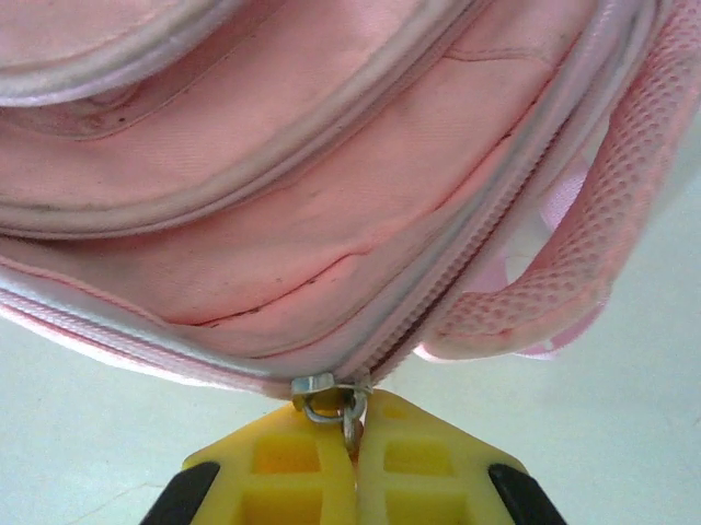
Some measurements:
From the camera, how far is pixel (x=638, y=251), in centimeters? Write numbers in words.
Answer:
eighteen centimetres
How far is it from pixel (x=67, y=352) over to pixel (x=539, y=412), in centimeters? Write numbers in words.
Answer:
nineteen centimetres
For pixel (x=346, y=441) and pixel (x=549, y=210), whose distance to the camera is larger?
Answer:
pixel (x=549, y=210)
